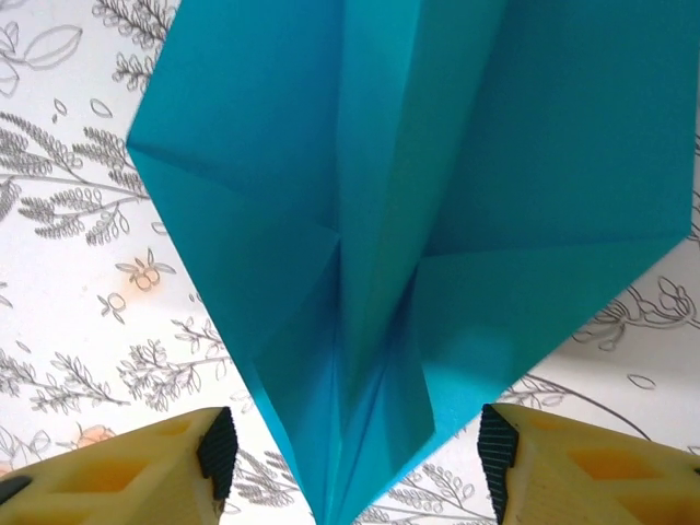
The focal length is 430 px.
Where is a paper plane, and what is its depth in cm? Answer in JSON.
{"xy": [415, 176], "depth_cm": 7.8}
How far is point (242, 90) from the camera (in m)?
0.081
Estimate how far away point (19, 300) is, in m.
0.141
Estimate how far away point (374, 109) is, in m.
0.073
